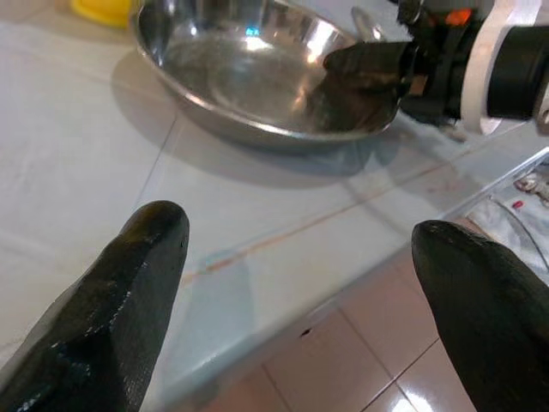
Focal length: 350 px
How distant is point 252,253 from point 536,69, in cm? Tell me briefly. Around 16.4 centimeters, point to point.
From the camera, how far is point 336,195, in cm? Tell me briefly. Depth: 18.9 centimeters.
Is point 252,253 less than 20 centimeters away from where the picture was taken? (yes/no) Yes.
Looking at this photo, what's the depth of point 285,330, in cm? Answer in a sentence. It's 13.3 centimeters away.
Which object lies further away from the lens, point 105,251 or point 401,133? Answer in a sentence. I think point 401,133.
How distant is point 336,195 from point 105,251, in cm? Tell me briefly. roughly 13.6 centimeters
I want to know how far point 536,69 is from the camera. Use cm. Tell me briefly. Looks like 17.1 centimeters.
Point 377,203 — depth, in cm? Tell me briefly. 19.3 centimeters or so.
